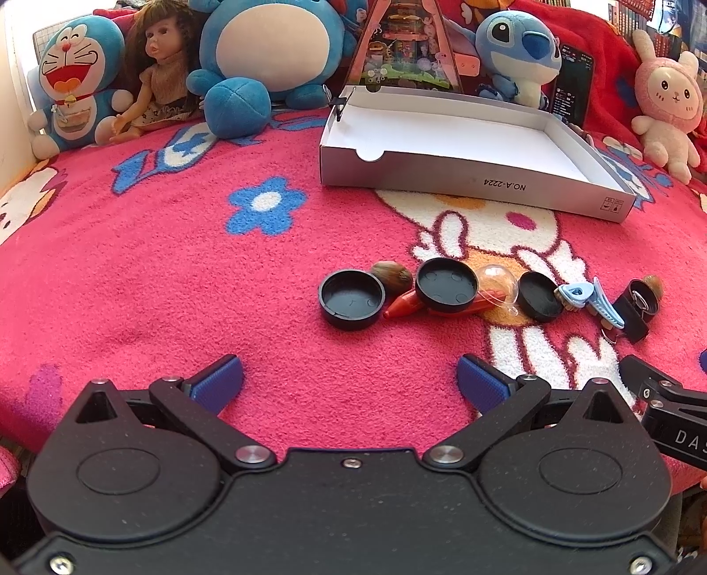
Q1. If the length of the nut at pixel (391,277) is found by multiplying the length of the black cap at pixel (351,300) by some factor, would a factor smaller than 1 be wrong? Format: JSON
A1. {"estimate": "no"}

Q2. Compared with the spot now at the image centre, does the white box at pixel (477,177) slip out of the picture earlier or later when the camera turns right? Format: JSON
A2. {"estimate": "later"}

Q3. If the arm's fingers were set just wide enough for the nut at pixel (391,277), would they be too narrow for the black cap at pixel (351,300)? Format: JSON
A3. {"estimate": "yes"}

